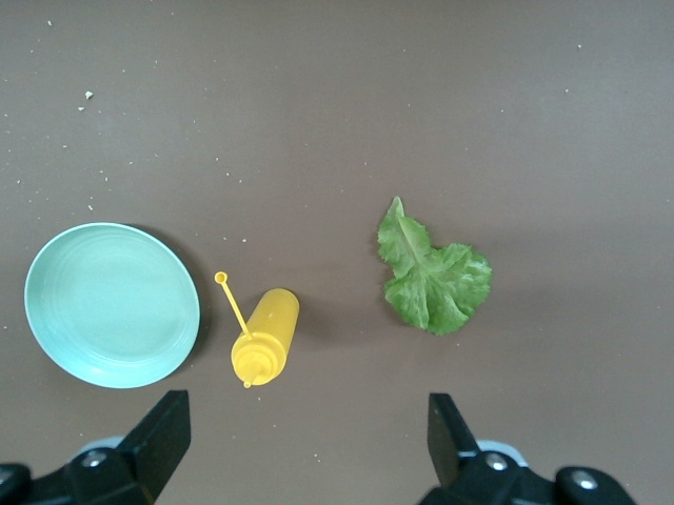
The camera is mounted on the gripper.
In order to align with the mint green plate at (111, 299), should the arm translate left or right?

left

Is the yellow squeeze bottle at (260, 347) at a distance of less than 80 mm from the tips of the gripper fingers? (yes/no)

no

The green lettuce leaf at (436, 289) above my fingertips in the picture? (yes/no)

yes

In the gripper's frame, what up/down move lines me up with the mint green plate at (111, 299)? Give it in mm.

30 mm down

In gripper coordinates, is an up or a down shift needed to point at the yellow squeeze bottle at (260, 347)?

down

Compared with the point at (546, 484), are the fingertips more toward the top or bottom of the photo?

top

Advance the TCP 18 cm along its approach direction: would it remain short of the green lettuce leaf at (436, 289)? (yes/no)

yes

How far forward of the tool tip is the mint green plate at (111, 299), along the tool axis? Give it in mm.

around 316 mm

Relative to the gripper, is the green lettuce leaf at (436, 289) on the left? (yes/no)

no

